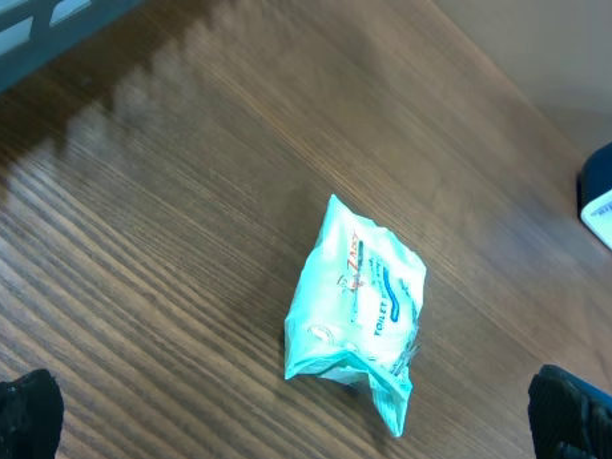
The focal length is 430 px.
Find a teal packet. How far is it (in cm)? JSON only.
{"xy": [350, 323], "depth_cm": 21.1}
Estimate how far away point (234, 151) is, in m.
0.261
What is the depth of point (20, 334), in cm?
16.5
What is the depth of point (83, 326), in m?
0.178
